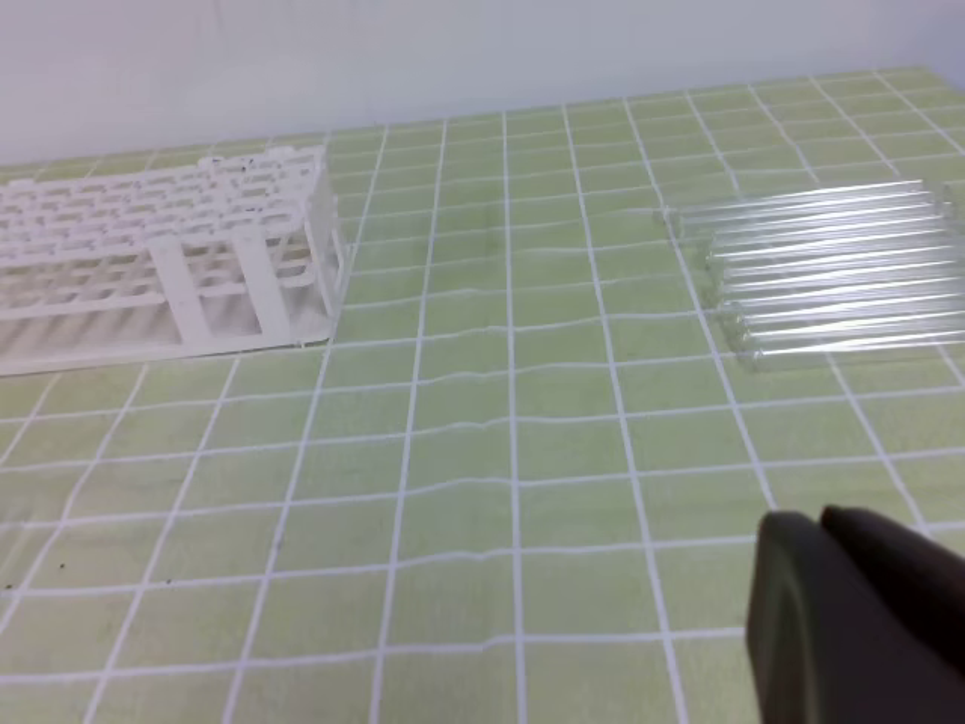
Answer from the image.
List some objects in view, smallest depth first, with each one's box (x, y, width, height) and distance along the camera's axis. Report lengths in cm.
clear glass test tube: [737, 329, 228, 41]; 40.8 cm
clear glass test tube: [722, 288, 243, 44]; 43.9 cm
white plastic test tube rack: [0, 146, 348, 228]; 44.0 cm
clear glass test tube: [718, 258, 247, 44]; 45.8 cm
clear glass test tube: [710, 240, 255, 45]; 47.0 cm
clear glass test tube: [707, 219, 258, 46]; 49.3 cm
clear glass test tube: [703, 201, 250, 46]; 50.8 cm
clear glass test tube: [668, 181, 274, 57]; 53.4 cm

